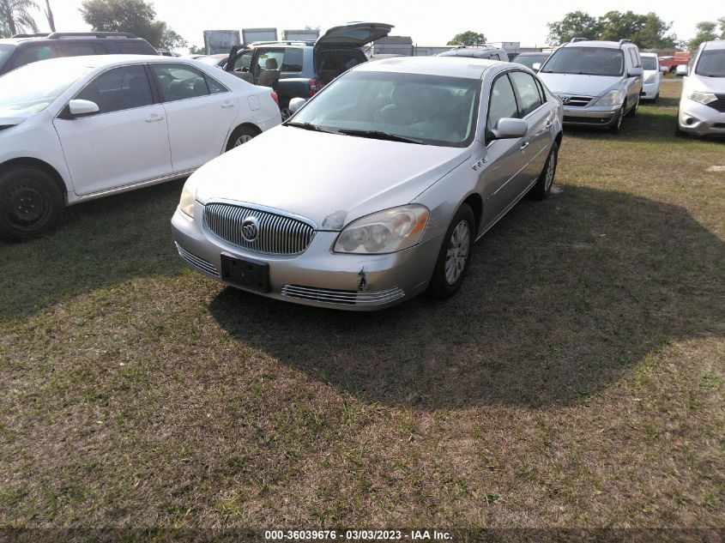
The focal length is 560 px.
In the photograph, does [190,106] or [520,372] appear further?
[190,106]

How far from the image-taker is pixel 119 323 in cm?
371

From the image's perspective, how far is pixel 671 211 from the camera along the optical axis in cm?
616

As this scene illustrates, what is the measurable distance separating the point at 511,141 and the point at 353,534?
11.7ft

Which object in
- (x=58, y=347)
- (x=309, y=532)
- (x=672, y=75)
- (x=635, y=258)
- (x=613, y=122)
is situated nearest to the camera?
(x=309, y=532)

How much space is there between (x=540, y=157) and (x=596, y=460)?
3912 mm

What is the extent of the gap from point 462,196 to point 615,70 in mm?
9401

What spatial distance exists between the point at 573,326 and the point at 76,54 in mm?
8330

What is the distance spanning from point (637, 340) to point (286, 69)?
29.0ft

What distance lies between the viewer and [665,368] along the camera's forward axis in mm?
3309

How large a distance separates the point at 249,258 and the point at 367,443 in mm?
1383

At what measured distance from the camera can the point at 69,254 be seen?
4.78 meters

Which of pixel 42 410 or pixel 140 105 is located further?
pixel 140 105

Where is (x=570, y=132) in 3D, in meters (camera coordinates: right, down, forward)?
(4.13, -2.76, 11.06)

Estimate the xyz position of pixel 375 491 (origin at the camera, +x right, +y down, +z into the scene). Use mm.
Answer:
(57, 969, 2455)

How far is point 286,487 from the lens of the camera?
2459 millimetres

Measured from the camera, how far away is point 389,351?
346cm

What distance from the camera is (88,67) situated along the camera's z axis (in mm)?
5590

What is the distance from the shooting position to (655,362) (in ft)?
11.0

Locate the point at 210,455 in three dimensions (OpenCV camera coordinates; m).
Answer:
(-0.72, 0.86, 2.62)

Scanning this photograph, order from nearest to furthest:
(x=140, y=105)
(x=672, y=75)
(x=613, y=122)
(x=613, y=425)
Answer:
(x=613, y=425) → (x=140, y=105) → (x=613, y=122) → (x=672, y=75)

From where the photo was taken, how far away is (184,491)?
2.43 m
